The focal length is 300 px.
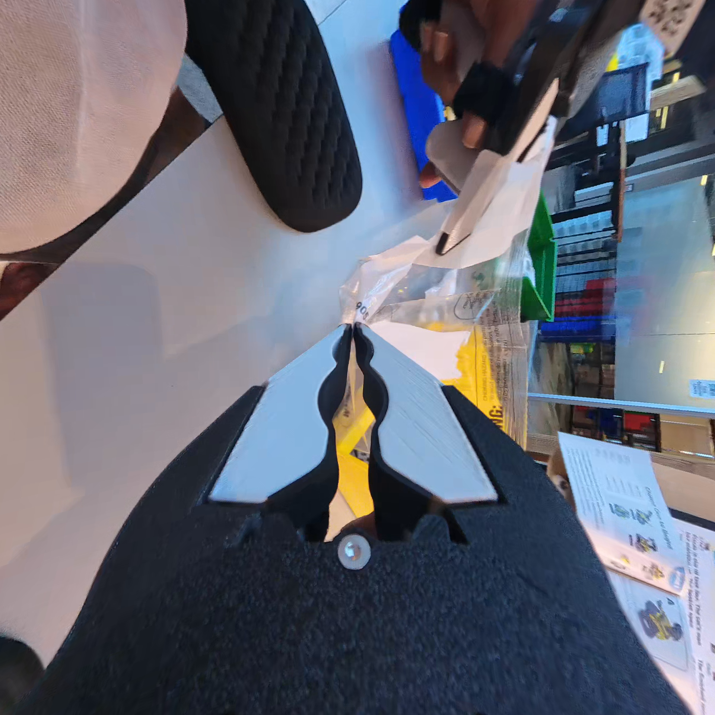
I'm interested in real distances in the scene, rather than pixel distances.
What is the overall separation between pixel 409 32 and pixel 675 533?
1.990 feet

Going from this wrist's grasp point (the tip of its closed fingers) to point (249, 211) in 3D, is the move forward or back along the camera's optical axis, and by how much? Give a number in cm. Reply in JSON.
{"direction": "forward", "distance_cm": 7.9}

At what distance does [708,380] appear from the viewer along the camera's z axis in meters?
3.12

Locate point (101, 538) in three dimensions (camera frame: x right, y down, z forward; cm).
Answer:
(-14.3, 10.1, 16.7)

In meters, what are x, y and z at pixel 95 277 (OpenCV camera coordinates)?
(-0.143, -0.044, 0.163)

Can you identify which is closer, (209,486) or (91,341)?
(209,486)

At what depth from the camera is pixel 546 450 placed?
2.35 meters

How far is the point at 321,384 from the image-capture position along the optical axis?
96 millimetres

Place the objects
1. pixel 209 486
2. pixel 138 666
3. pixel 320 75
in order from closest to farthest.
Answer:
1. pixel 138 666
2. pixel 209 486
3. pixel 320 75

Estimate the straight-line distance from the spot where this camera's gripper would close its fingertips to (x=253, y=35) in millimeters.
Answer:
233

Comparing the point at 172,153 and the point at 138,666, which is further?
the point at 172,153

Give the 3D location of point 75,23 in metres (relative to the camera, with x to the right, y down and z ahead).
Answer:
(-0.108, -0.127, 0.114)

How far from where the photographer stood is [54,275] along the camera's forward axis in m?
0.15

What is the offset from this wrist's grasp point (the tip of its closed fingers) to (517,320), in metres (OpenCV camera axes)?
(0.113, -0.012, 0.060)

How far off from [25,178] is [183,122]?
0.12 meters

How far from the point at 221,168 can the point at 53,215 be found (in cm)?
11.4

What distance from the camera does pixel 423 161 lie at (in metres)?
0.41

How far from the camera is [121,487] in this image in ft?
0.57

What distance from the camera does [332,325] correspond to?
30.2 cm

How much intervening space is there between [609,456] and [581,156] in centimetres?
414.8

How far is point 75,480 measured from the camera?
15.9 centimetres

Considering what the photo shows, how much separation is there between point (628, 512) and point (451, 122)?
50.0 centimetres

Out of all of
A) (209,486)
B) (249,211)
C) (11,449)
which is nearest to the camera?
(209,486)

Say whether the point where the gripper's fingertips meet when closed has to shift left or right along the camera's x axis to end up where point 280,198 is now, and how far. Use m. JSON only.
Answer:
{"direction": "left", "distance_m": 0.061}

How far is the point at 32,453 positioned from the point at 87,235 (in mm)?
115

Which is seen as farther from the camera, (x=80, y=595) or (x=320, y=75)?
(x=320, y=75)

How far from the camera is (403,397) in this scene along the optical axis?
0.09 meters
